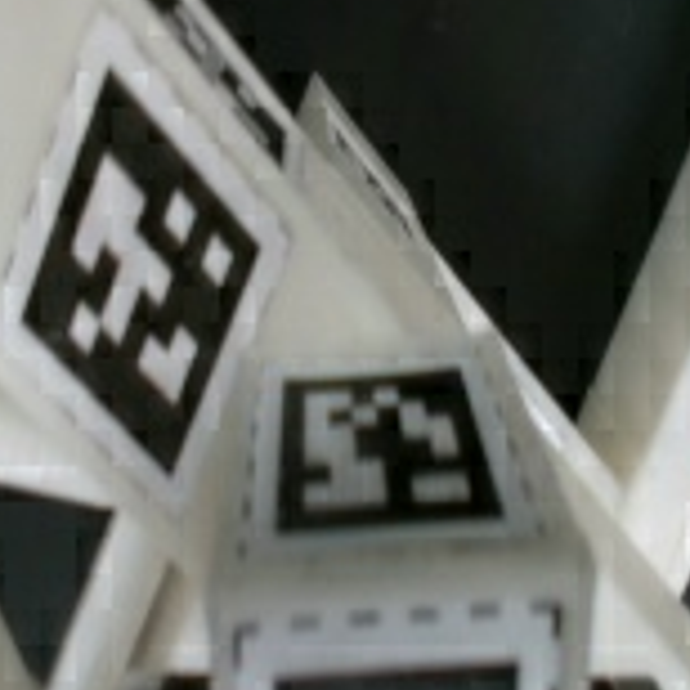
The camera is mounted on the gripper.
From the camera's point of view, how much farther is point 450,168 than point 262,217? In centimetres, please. 9.8 cm
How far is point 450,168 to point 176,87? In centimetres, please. 11.1 cm
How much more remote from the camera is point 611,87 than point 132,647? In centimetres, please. 7.8 cm
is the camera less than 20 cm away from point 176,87 Yes
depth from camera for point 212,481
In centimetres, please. 8.8 cm
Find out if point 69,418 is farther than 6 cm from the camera Yes
